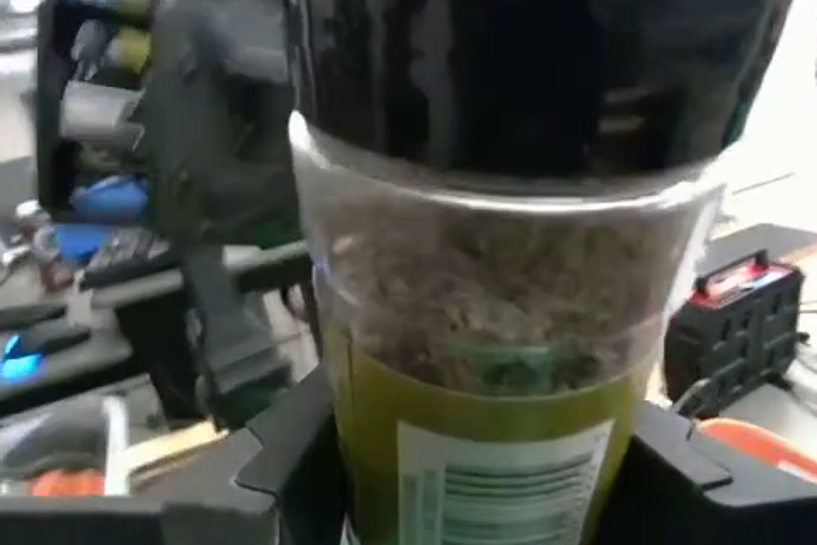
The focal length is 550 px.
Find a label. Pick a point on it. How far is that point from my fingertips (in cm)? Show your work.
Where the fingertips would meet: pixel (454, 381), depth ≈ 10.9 cm
Label: pixel (496, 498), depth ≈ 6.7 cm
Forward = object depth - fingertip depth = 6.7 - 10.9 = -4.2 cm
Right of the fingertips ≈ 0.1 cm
Down from the fingertips ≈ 0.7 cm
Distance = √(forward² + right² + down²) = √((-4.2)² + 0.1² + 0.7²) = 4.3 cm
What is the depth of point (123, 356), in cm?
79.3
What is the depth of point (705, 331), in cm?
167.6
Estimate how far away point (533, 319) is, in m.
0.054
